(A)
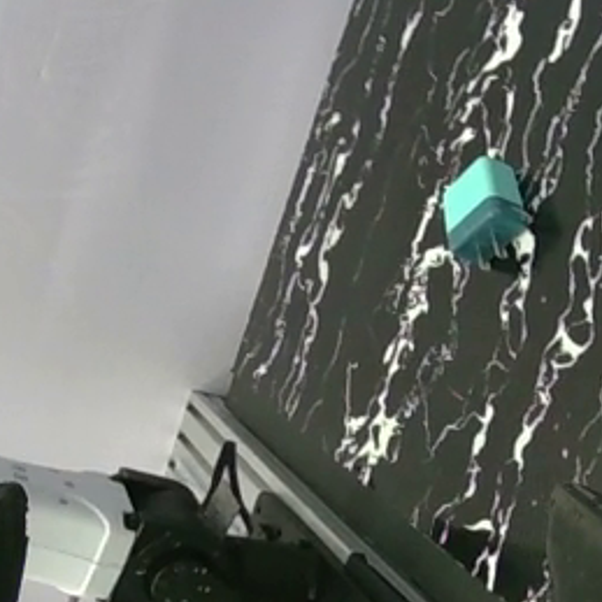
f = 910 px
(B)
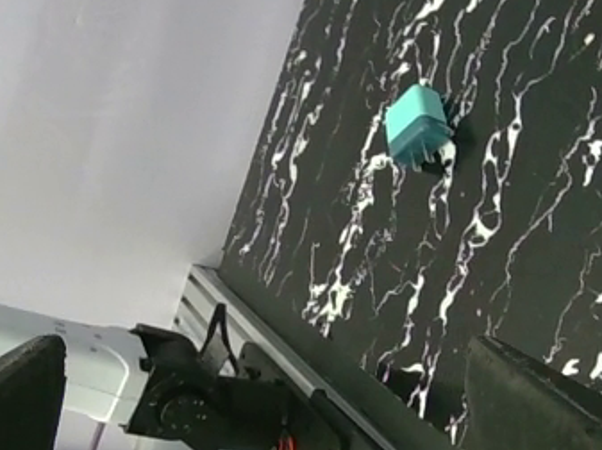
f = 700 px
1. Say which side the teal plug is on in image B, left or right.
right
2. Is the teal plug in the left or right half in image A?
right
